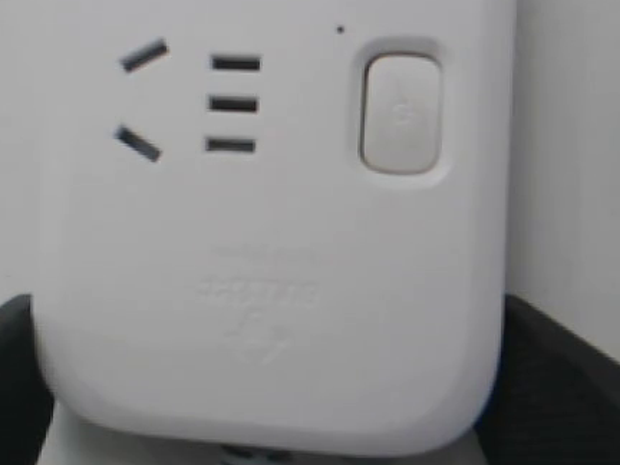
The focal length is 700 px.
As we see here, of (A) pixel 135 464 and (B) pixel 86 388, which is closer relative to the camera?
(B) pixel 86 388

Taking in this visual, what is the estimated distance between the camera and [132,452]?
13.1 centimetres

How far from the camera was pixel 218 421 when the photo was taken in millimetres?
103

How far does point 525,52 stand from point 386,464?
0.256 ft

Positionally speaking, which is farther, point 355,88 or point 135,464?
point 135,464

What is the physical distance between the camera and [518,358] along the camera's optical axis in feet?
0.355

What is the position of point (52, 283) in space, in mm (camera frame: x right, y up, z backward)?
(-38, -8, -104)

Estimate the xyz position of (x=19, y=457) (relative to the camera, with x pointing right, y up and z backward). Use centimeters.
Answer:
(-4.4, -3.4, -10.8)

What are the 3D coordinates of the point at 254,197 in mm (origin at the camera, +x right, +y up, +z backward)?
(-8, 5, -103)

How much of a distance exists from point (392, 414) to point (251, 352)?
0.070 ft

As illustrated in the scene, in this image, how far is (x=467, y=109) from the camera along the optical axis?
103mm

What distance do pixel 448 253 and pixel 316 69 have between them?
0.033 metres

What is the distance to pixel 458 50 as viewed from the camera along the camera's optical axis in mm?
103

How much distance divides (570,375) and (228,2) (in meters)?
0.070

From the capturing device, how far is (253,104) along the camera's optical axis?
10.5 cm

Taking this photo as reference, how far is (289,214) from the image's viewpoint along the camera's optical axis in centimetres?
10.3

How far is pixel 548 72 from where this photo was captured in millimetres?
130

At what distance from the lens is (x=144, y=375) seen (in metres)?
0.103

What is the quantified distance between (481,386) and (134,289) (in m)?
0.051

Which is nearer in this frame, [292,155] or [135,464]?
[292,155]
